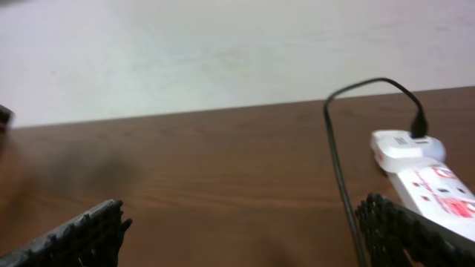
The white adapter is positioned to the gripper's right.
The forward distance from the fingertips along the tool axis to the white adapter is 0.138m.
